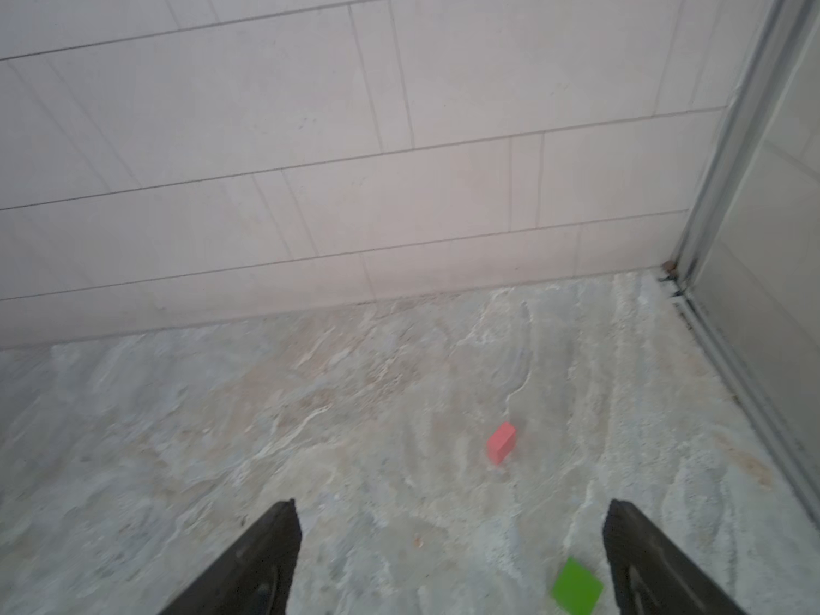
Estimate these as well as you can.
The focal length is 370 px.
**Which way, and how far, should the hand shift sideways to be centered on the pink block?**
5.4 centimeters to the right

